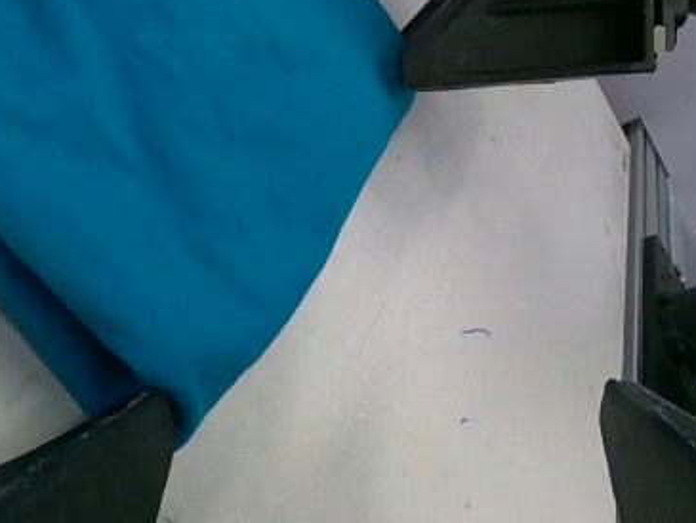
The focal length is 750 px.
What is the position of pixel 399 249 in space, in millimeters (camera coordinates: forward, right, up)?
(276, 20, 5)

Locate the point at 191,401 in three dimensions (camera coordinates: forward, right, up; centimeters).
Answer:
(15.4, -3.1, -2.8)

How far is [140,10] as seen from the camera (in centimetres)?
18.0

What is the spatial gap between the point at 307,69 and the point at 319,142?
0.023m

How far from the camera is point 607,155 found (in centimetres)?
58.9

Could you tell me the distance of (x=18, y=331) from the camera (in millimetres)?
151

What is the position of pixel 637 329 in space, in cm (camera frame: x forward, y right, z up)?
(47.3, 19.2, -4.5)

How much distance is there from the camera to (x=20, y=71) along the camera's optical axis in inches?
5.95

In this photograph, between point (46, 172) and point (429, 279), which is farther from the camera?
point (429, 279)

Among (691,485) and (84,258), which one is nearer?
(691,485)

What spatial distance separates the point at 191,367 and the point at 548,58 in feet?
0.517

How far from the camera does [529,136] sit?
446mm

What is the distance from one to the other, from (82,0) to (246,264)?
0.067 meters

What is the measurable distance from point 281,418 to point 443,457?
77mm

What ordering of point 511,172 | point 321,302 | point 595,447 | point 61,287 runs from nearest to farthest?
point 61,287 → point 321,302 → point 595,447 → point 511,172

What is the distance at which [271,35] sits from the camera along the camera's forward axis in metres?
0.217

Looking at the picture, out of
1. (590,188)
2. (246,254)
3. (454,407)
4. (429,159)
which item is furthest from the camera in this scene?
(590,188)

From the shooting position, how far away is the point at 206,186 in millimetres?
178

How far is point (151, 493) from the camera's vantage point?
5.36 inches

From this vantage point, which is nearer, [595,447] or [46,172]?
[46,172]

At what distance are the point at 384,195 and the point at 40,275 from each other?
156 millimetres

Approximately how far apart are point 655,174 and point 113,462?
690mm

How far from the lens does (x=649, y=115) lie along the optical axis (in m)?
0.734
